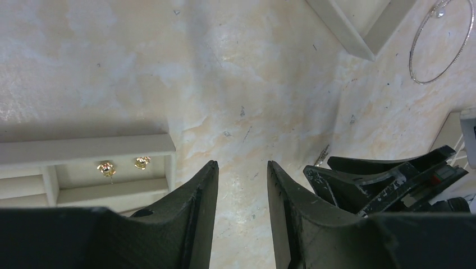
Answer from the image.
1. distance gripper fingertips→the tiny gold stud @ (106,167)?
113 millimetres
